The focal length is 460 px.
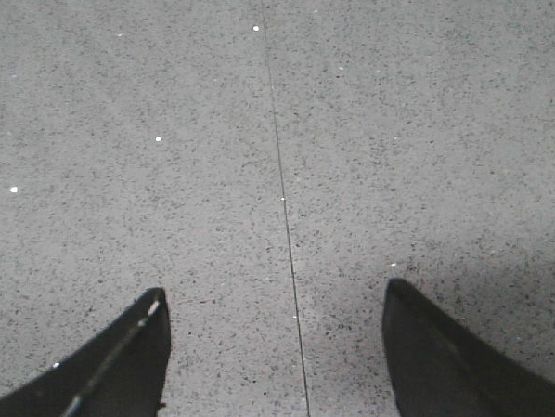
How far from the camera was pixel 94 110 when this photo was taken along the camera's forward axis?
45.1 centimetres

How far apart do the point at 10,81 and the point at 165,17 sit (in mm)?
184

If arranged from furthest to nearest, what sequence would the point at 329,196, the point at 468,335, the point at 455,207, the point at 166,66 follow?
the point at 166,66
the point at 329,196
the point at 455,207
the point at 468,335

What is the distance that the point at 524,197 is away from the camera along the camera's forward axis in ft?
1.069

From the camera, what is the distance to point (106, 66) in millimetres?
470

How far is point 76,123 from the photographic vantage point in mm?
450

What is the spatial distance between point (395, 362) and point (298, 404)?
225 mm

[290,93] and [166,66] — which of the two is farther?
[166,66]

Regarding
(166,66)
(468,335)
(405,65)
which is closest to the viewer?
(468,335)

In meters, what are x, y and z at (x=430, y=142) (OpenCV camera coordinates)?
(0.119, -0.051, 0.357)

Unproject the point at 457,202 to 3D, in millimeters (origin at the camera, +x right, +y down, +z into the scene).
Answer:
(131, -4, 335)

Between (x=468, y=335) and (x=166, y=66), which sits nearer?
(x=468, y=335)

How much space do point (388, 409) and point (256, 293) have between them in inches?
4.61

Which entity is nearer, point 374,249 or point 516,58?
point 374,249

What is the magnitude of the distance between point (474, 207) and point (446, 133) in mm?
64

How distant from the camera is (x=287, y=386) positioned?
317 millimetres

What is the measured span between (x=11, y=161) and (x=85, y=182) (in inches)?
3.69

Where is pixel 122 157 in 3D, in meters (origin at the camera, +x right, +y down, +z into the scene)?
(-0.143, -0.047, 0.421)

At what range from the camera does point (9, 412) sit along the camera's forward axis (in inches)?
2.57

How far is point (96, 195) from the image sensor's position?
0.411 meters

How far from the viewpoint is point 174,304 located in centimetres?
35.6

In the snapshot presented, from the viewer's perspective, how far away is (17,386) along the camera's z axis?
14.22 inches

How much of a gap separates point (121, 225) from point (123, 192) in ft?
0.101
